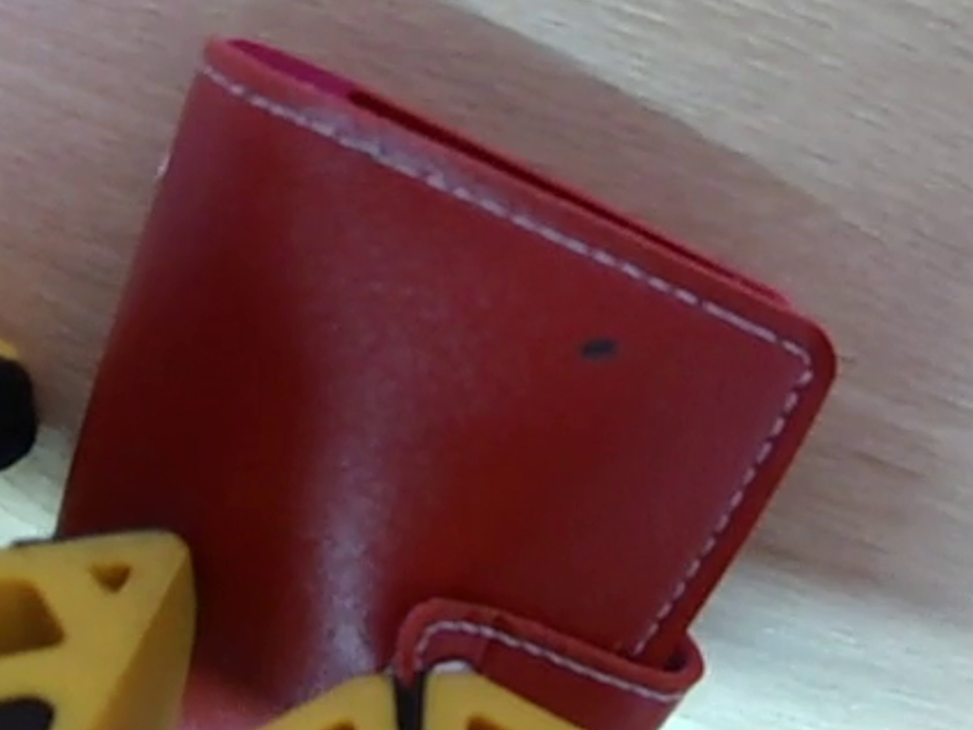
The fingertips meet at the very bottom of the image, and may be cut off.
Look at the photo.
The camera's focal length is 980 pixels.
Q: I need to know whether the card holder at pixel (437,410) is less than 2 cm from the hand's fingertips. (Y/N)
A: N
